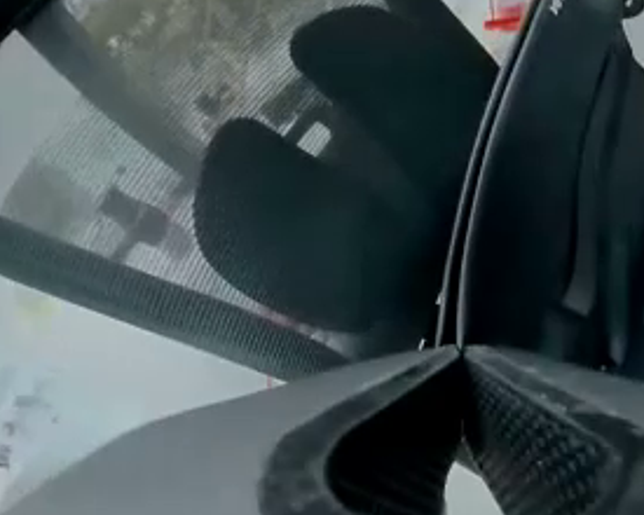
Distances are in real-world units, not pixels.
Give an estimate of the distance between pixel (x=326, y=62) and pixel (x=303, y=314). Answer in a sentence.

The actual distance between pixel (x=326, y=62) and pixel (x=303, y=314) is close to 0.233 m.

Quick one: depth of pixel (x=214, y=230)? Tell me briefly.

The scene depth at pixel (x=214, y=230) is 0.296 m.

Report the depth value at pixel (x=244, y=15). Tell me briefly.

The distance from the camera to pixel (x=244, y=15) is 0.277 m.

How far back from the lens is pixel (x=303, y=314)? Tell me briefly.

Pixel (x=303, y=314) has a depth from the camera of 0.332 m.

